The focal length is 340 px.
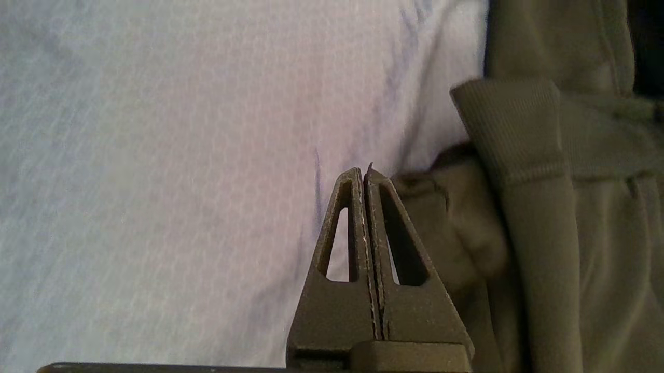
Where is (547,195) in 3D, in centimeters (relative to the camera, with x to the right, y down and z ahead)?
(11.5, 0.2, 17.7)

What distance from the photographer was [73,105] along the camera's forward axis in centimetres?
16.5

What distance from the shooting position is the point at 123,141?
168 mm

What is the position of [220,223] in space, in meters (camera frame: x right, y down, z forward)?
(-0.058, 0.017, 0.174)

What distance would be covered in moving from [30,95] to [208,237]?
11.1 centimetres

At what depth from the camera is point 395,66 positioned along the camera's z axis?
226mm

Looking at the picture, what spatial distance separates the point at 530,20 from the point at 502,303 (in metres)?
0.220

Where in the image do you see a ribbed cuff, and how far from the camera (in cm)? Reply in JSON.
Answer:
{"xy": [511, 130], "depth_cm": 18.5}

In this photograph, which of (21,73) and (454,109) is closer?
(21,73)

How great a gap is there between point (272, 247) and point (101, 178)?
90 mm

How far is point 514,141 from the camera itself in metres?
0.183

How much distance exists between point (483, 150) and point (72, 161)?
21.2 centimetres

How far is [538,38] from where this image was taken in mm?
258

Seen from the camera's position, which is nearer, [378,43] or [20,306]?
[20,306]

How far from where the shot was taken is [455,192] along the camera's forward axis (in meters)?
0.184

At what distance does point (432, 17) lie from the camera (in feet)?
0.811

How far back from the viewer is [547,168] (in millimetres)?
180
